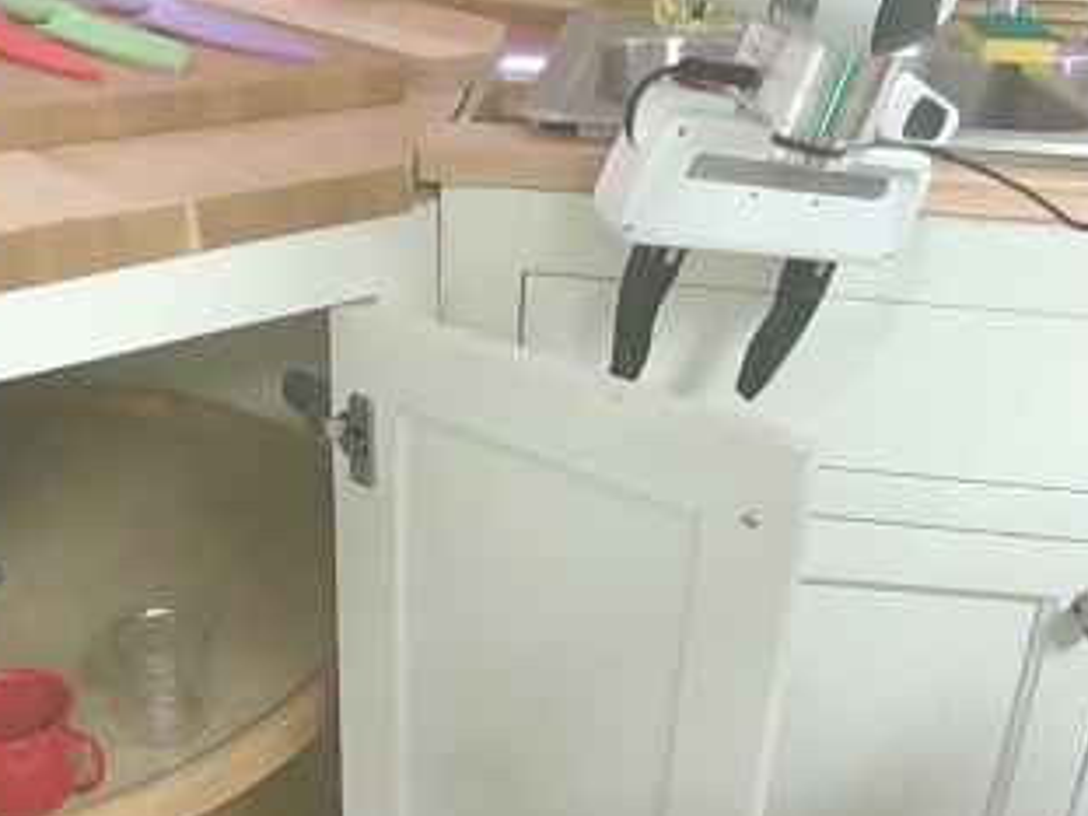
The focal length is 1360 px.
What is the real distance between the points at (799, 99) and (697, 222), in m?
0.080
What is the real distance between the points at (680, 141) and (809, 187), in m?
0.095
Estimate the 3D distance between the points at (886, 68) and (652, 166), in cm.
12.4
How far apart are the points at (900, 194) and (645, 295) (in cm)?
15.7
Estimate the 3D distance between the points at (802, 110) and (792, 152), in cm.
2.7
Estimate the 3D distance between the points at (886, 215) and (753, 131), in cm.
11.9
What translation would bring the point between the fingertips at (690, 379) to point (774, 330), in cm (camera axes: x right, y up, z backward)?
4.8, 2.9, 0.7
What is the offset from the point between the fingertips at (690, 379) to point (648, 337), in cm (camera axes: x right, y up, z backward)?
-3.2, 2.0, 4.8
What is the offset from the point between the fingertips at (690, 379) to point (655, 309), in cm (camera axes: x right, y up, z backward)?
-2.9, 3.5, 5.8
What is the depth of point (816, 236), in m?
0.758
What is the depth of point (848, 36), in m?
0.593
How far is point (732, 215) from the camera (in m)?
0.726
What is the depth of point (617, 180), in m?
0.703
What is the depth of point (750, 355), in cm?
82.4
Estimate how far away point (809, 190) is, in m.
0.737
